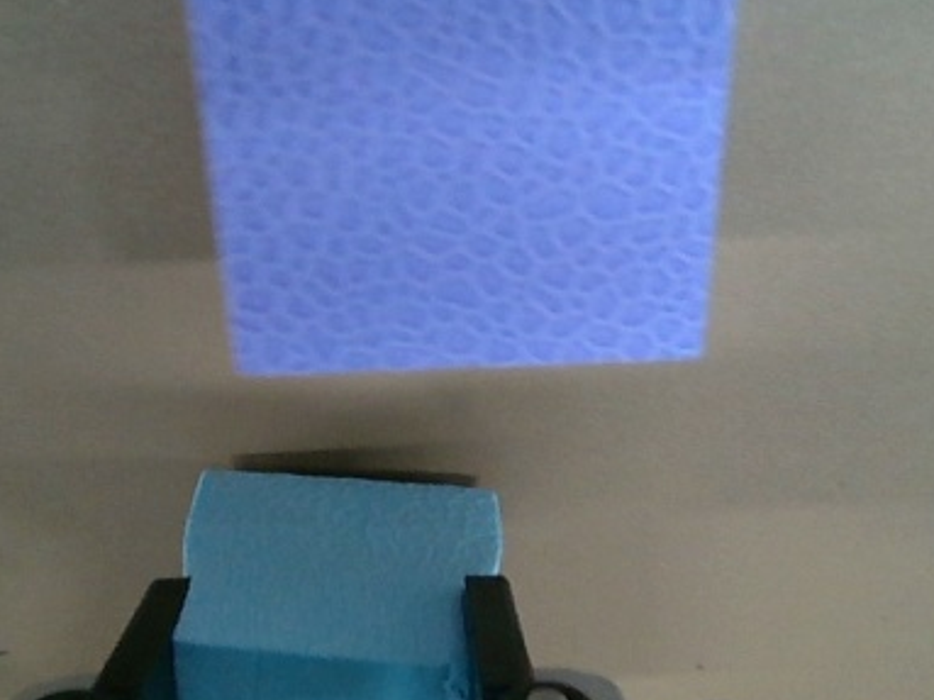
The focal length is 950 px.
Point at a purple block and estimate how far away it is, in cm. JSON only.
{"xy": [467, 59], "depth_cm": 15.4}
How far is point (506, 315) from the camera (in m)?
0.172
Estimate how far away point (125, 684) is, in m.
0.128
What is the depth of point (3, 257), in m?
0.177
